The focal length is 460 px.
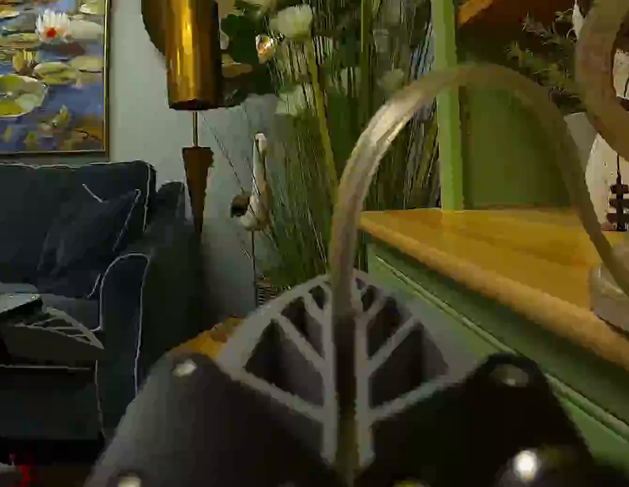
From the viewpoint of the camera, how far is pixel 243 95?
2033 millimetres

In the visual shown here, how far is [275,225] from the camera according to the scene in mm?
1362

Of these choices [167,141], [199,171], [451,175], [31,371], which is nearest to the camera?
[451,175]

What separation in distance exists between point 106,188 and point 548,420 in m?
1.83

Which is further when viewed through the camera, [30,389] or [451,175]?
[30,389]

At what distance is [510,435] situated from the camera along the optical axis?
0.07m

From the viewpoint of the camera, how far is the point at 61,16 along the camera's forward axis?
1977 millimetres

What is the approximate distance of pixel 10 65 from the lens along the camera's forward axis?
77.77 inches

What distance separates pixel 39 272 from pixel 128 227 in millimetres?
370

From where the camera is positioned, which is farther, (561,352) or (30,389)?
(30,389)

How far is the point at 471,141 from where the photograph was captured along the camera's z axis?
2.311 ft

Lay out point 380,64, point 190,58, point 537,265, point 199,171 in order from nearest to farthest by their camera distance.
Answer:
point 537,265 → point 380,64 → point 190,58 → point 199,171

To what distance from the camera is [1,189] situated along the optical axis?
1701mm

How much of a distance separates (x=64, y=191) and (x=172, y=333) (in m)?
0.68

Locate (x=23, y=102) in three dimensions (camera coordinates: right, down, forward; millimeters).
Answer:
(-1383, -628, 2019)

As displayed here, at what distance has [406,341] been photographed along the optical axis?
9.2 cm

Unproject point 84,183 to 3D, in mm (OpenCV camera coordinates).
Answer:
(-885, -213, 1732)

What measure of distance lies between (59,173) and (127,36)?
2.568 feet

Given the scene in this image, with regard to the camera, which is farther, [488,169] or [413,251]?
[488,169]

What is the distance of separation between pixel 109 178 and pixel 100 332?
683 mm

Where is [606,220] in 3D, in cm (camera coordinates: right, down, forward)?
(27.6, -1.5, 40.5)

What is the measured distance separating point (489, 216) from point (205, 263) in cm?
181.5

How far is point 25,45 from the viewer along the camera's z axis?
1971 millimetres
